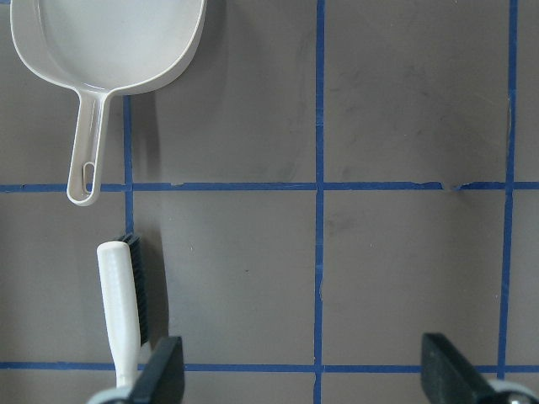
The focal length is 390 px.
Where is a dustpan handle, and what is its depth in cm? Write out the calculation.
Position in the image: (90, 135)
Endpoints: (73, 147), (104, 150)
Size in pixels = √((104 − 73)² + (150 − 147)²) = 31 px
True size ≈ 3.3 cm
Depth = focal length × true size ÷ size in pixels = 390 × 3.3 ÷ 31 = 41.5 cm
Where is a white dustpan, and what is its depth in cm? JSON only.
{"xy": [104, 50], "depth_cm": 49.1}
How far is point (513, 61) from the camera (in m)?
0.480
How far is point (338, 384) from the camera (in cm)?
51.0
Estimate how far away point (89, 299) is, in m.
0.511
